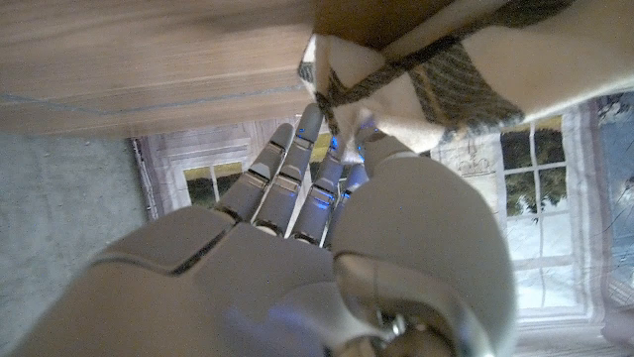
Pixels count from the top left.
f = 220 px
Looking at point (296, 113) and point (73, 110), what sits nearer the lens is point (73, 110).
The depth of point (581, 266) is 62.4 centimeters.
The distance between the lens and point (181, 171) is 63.4 centimeters.
